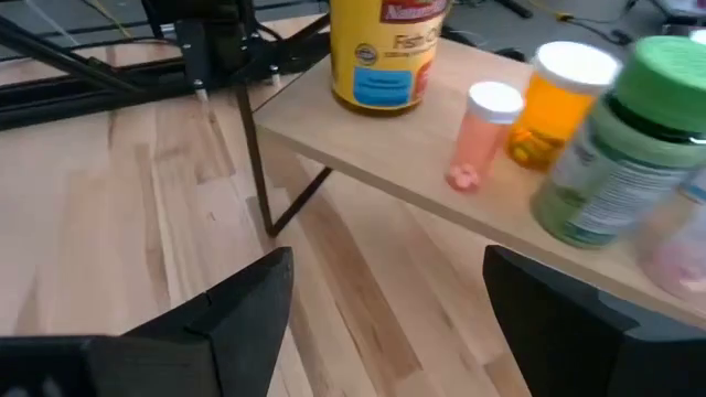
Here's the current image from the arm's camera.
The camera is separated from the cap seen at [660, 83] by 14 centimetres.
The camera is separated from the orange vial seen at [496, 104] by 18 centimetres.
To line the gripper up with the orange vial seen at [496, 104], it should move 6 centimetres to the right and 4 centimetres up.
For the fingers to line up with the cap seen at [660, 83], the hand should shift 11 centimetres to the right.
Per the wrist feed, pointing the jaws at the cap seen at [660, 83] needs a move up.
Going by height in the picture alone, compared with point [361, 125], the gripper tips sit lower.
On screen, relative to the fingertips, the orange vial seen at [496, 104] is higher.
